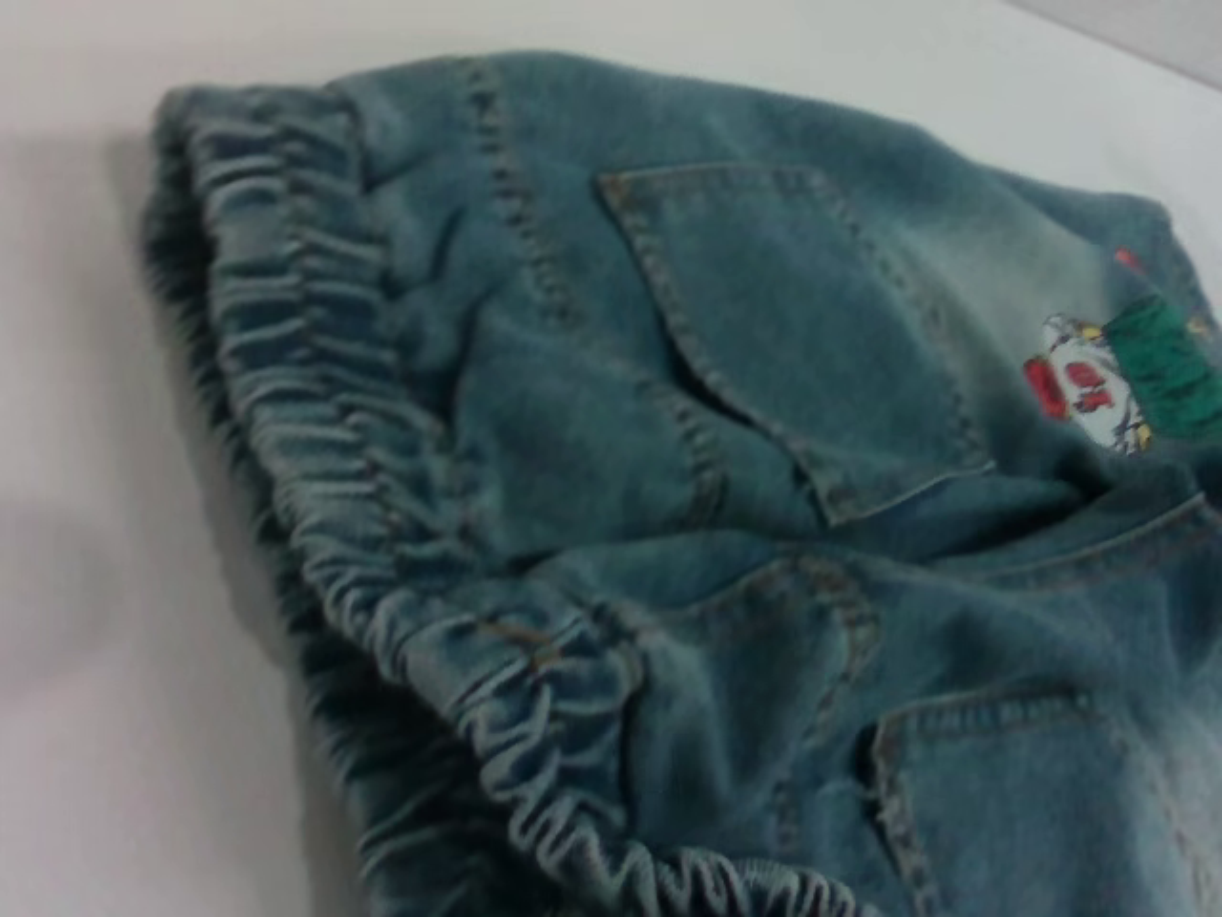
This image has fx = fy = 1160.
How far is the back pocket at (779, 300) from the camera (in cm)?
32.8
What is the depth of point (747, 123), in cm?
36.9
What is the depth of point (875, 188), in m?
0.403
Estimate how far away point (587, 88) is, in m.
0.317
